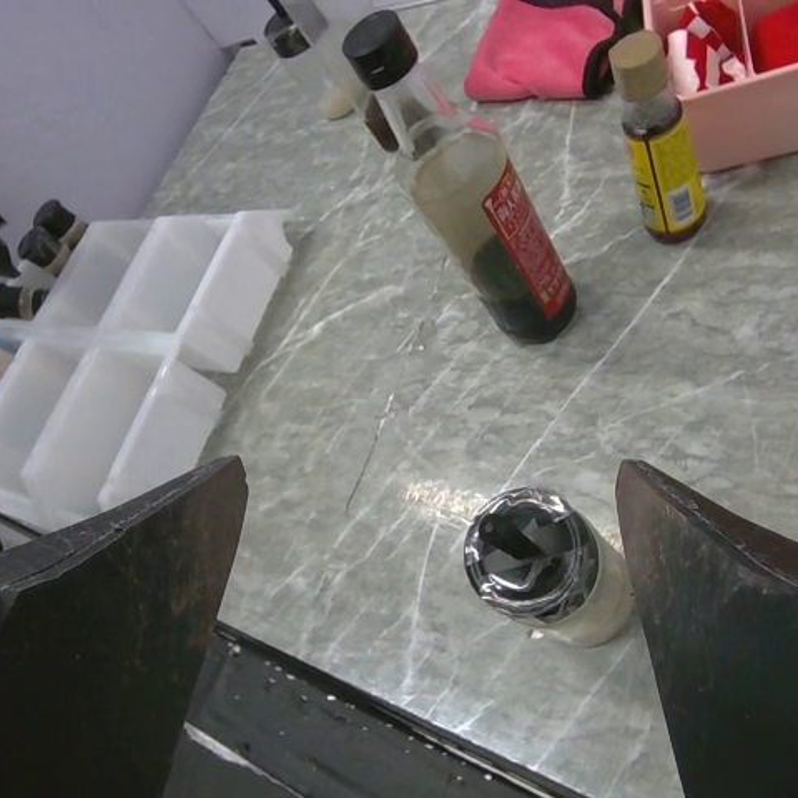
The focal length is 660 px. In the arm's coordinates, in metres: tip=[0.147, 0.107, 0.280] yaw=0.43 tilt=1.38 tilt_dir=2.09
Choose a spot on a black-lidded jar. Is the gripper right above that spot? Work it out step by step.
Black-lidded jar: at (539, 564)
Where the gripper would land: (660, 635)
Gap right in the picture ~ -0.031 m
Gap up in the picture ~ 0.019 m
Picture right, in the arm's axes = (cos(yaw), sin(yaw)) = (cos(0.43), sin(0.43)) = (0.909, 0.417)
Picture up, in the arm's axes = (-sin(yaw), cos(yaw)) = (-0.417, 0.909)
Move = gap right * picture right + gap up * picture up = -0.031 * (0.909, 0.417) + 0.019 * (-0.417, 0.909) = (-0.036, 0.004) m
New position = tip + move = (0.147, 0.107) + (-0.036, 0.004) = (0.111, 0.111) m
Length of the move = sqrt((-0.036)**2 + 0.004**2) = 0.036 m
Lined up (within 0.02 m)? 0.036 >= 0.02, so no
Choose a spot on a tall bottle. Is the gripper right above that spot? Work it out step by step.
Tall bottle: at (461, 182)
Where the gripper would land: (660, 635)
Gap right in the picture ~ -0.044 m
Gap up in the picture ~ 0.217 m
Picture right, in the arm's axes = (cos(yaw), sin(yaw)) = (cos(0.43), sin(0.43)) = (0.909, 0.417)
Picture up, in the arm's axes = (-sin(yaw), cos(yaw)) = (-0.417, 0.909)
Move = gap right * picture right + gap up * picture up = -0.044 * (0.909, 0.417) + 0.217 * (-0.417, 0.909) = (-0.130, 0.179) m
New position = tip + move = (0.147, 0.107) + (-0.130, 0.179) = (0.017, 0.286) m
Length of the move = sqrt((-0.130)**2 + 0.179**2) = 0.221 m
Lined up (within 0.02 m)? 0.221 >= 0.02, so no
